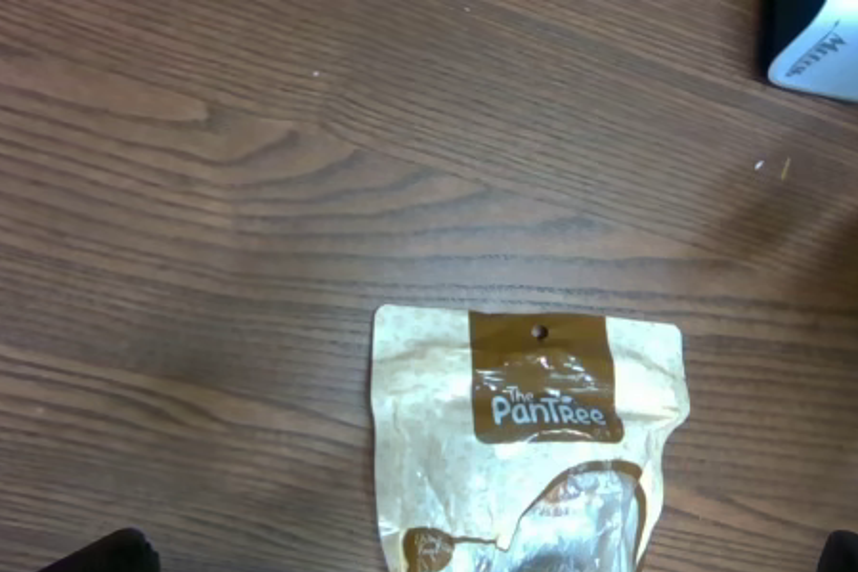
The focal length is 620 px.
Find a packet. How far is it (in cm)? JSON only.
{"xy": [528, 402], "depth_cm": 29.4}
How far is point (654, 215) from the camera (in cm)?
32.1
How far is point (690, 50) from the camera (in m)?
0.330
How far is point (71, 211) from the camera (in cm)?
26.0
